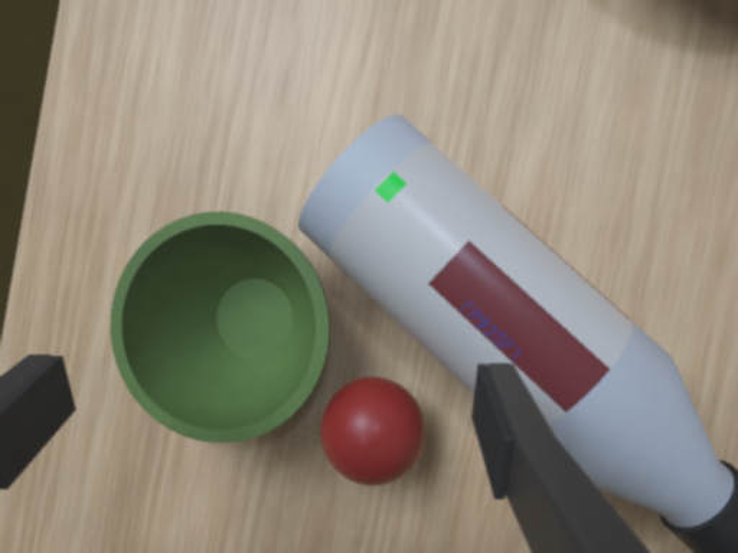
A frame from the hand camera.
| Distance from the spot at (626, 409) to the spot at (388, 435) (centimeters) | 7.5 |
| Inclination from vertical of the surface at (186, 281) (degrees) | 32 |
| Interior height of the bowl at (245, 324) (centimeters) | 3.7 |
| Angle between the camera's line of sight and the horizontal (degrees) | 81 |
